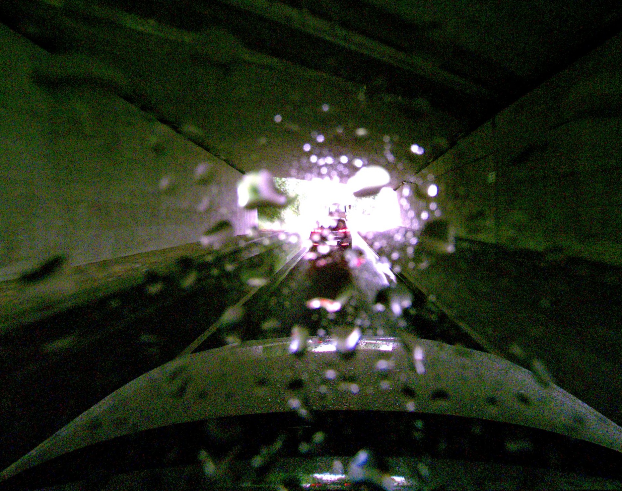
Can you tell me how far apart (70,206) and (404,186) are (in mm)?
26631

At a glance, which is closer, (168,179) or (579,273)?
(579,273)

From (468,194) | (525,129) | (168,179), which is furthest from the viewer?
(468,194)

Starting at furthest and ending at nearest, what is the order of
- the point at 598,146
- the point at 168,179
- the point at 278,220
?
1. the point at 278,220
2. the point at 168,179
3. the point at 598,146

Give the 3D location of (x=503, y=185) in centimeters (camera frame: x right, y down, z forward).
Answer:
(755, -233, 1212)

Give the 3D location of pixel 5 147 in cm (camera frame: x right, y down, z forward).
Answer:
(-694, -223, 764)

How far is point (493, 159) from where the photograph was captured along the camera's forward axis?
1270 centimetres

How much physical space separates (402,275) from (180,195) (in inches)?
472

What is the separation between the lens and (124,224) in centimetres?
1176

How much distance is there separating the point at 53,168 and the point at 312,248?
8.03m

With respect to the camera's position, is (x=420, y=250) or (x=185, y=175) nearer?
(x=420, y=250)

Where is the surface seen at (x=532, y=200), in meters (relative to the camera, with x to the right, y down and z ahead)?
(7.40, -1.48, 10.32)

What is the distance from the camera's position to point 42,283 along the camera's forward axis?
25.7ft

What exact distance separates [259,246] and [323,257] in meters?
5.31

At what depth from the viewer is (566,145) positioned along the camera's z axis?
847 cm

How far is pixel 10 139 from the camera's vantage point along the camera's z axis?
7.71 metres

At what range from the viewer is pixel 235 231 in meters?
23.9

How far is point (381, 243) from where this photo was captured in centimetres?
1584

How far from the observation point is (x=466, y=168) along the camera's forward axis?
15.5 m

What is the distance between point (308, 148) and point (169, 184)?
8.56 metres

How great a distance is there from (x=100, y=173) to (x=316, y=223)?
23.8 ft

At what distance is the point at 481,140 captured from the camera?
44.6 ft

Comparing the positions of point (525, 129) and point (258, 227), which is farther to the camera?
point (258, 227)
